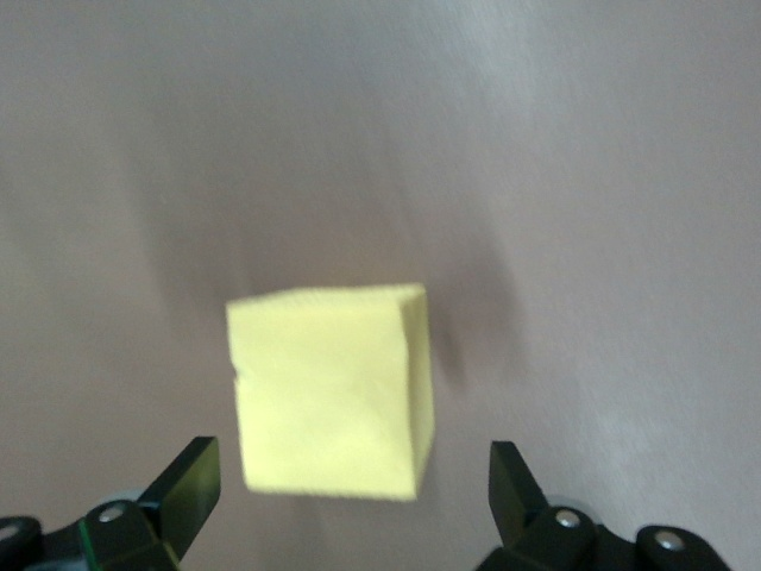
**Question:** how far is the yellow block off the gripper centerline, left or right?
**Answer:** 0.5cm to the left

